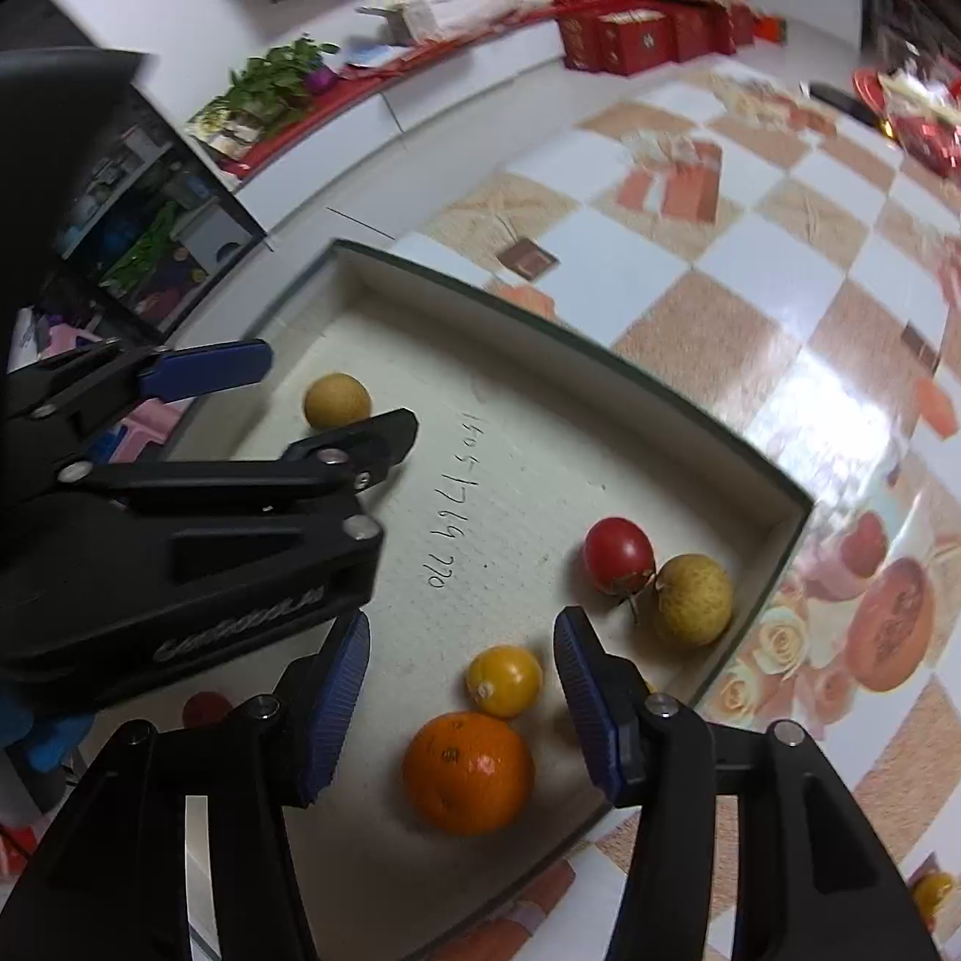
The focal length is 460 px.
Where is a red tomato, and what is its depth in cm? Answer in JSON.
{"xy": [616, 552], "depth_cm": 12.2}
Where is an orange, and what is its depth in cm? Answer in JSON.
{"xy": [469, 769], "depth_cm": 10.5}
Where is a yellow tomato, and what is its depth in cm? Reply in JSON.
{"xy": [506, 676], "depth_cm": 12.4}
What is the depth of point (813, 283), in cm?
14.7
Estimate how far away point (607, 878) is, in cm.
11.2
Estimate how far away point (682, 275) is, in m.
0.17
